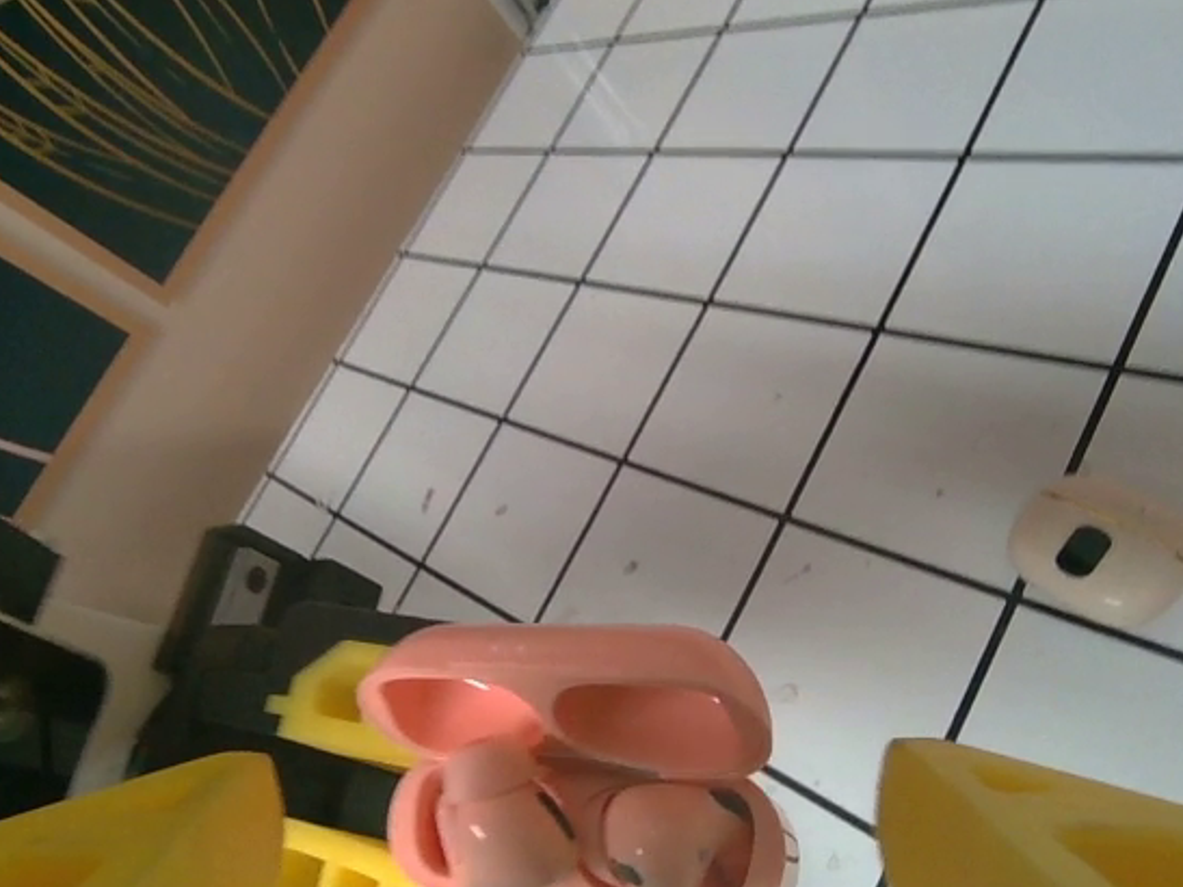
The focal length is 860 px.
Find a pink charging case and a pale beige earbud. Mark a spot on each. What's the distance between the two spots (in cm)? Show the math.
Pink charging case: pixel (578, 779), depth ≈ 12.3 cm
Pale beige earbud: pixel (1101, 548), depth ≈ 28.4 cm
Gap in the image plane ≈ 18.1 cm
Depth gap = 28.4 - 12.3 = 16.1 cm
Straight-line distance = sqrt(gap in the image plane^2 + depth gap^2) = sqrt(18.1^2 + 16.1^2) = 24.2 cm
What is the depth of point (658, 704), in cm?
11.9
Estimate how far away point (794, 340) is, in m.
0.422
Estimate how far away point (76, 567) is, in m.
0.642
